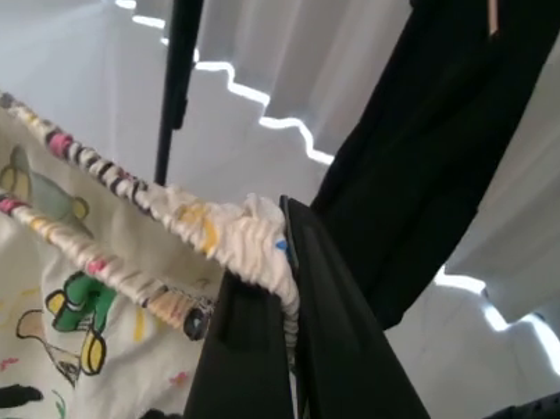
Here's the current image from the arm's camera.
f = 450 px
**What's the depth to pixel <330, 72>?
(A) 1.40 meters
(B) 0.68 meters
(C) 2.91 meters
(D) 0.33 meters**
(A)

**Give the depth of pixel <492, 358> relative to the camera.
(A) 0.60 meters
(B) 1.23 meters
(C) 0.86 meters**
(B)

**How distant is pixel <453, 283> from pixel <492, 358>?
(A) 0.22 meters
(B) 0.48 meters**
(A)

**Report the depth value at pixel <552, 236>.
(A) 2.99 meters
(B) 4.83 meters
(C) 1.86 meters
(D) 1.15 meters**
(D)

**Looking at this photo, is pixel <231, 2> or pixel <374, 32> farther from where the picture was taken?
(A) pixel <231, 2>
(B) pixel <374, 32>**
(A)

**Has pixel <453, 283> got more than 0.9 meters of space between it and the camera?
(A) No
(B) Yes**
(B)

